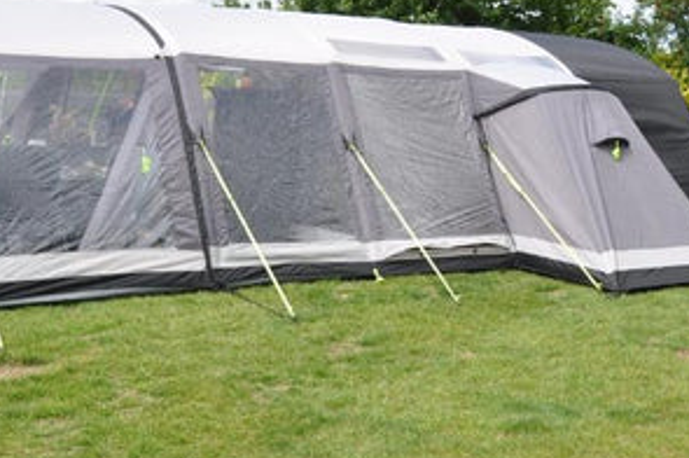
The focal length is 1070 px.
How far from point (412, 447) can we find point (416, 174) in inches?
153

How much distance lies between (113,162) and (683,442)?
4068 mm

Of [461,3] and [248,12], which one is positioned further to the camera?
[461,3]

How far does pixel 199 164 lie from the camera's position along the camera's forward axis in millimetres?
7259

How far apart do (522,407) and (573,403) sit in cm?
28

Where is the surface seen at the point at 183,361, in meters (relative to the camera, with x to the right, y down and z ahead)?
(-0.85, 0.69, 5.60)

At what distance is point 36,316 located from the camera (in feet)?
20.9

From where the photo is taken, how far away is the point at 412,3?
776 inches

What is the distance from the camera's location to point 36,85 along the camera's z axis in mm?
6832

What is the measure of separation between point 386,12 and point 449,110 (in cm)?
1218

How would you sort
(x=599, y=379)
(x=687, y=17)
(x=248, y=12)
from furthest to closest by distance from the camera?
(x=687, y=17) > (x=248, y=12) > (x=599, y=379)

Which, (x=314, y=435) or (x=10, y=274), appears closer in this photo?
(x=314, y=435)

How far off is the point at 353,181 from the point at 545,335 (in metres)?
2.06

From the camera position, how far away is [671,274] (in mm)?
7775

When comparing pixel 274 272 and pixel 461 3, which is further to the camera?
pixel 461 3

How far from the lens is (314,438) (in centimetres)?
457

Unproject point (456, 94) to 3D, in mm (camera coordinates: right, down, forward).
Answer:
(885, -1065, 8486)

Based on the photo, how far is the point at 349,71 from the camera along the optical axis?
8.03 meters

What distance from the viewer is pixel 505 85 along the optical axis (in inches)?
331

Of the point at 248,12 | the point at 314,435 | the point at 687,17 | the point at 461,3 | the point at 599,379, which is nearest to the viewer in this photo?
the point at 314,435

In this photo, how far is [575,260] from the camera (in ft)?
25.6

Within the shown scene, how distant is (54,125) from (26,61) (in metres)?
0.47

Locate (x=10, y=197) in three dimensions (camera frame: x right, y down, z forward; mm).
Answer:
(-2103, -198, 6656)
